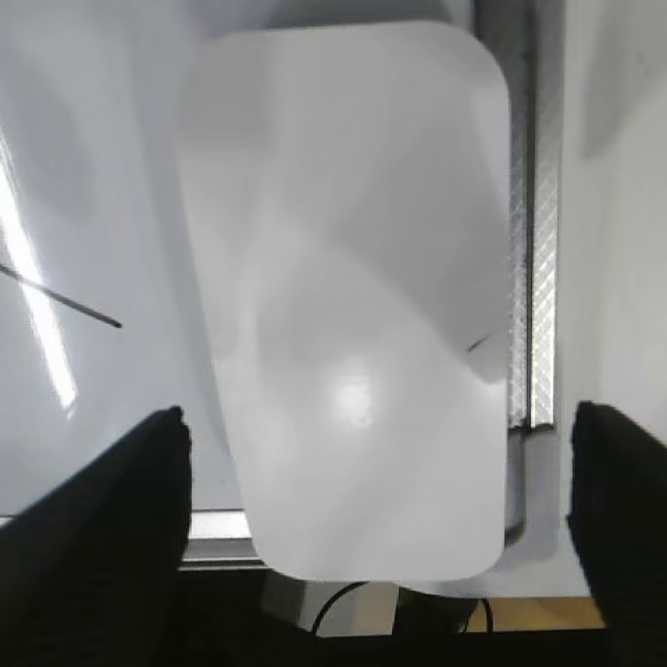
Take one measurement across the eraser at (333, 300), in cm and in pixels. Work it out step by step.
Real span ≈ 6.0 cm
Edges: (203, 301), (507, 299)
Span in the image = √((507 − 203)² + (301 − 299)²) = 304 px
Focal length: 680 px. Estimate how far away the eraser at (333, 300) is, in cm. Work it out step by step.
Depth = focal length × real span ÷ span in the image = 680 × 6.0 ÷ 304 = 13.4 cm
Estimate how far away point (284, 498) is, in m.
0.155
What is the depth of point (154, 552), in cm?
10.3
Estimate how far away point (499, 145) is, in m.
0.122
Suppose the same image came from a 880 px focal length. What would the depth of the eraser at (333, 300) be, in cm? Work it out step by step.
Depth = focal length × real span ÷ span in the image = 880 × 6.0 ÷ 304 = 17.4 cm
